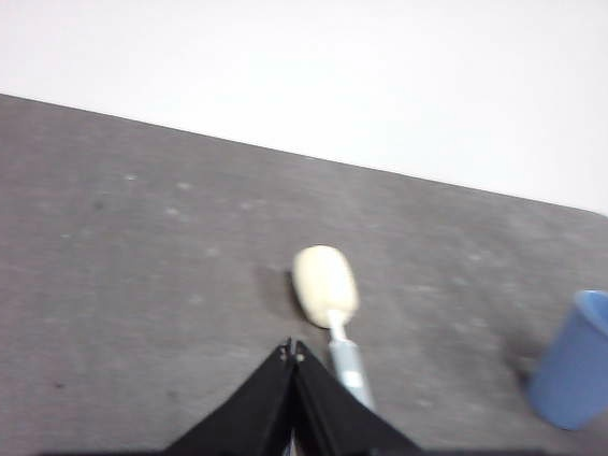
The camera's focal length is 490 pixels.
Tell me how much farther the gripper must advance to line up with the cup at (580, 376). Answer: 238 mm.
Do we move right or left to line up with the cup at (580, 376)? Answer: Right.
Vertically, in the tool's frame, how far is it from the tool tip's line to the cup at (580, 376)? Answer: Down by 166 mm.
